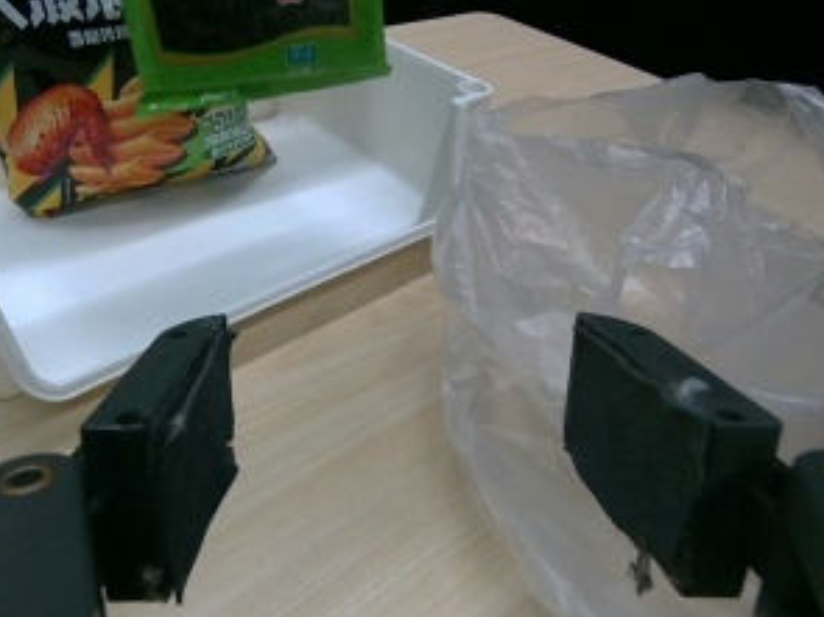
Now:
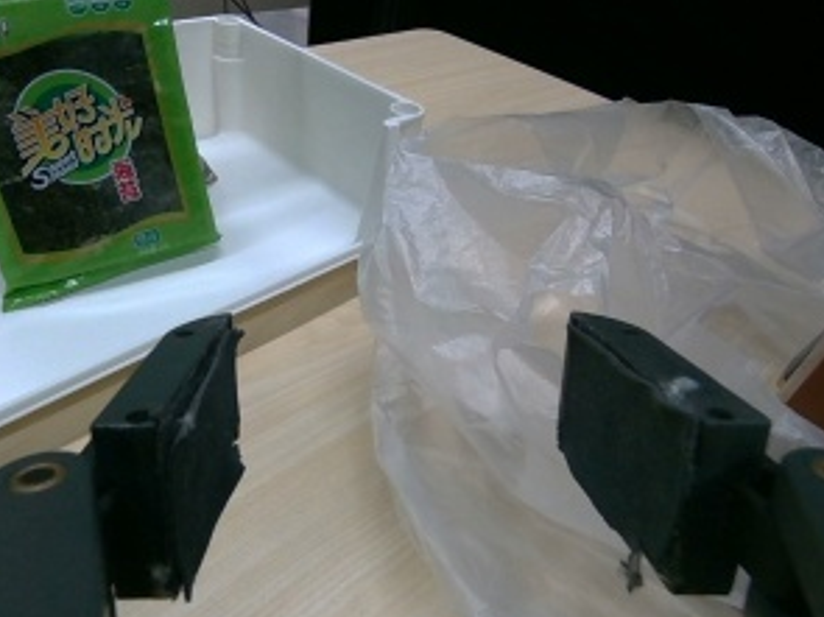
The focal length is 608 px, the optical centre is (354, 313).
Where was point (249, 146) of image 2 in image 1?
[309, 128]
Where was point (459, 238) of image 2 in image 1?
[541, 214]
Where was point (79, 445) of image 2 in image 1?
hidden
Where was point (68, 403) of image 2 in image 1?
hidden
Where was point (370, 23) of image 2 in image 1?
[418, 10]
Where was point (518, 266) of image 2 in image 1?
[604, 242]
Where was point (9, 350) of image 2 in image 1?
[82, 322]
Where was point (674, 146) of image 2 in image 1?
[754, 127]
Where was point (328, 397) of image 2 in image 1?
[394, 377]
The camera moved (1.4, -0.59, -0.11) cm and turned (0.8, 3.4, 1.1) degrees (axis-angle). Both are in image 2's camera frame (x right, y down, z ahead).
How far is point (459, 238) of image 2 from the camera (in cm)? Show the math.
In image 1: (541, 214)
Lens distortion: small
Without the rotation = (541, 214) rotated by (-0.8, -3.4, -1.1) degrees = (500, 221)
Shift in x = 500 − 459 = 41 px
Pixels from centre = 500 − 354 = 146 px
Depth = (focal length × move right − pixels from centre × move ahead) / shift = (608 × 1.4 − 146 × (-0.11)) / 41 = (851.2 − (-16.06)) / 41 = 867.26 / 41 = 21.2 cm
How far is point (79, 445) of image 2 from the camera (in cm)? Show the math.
In image 1: hidden, so can't triangulate
Depth by eye ≈ 23.9 cm
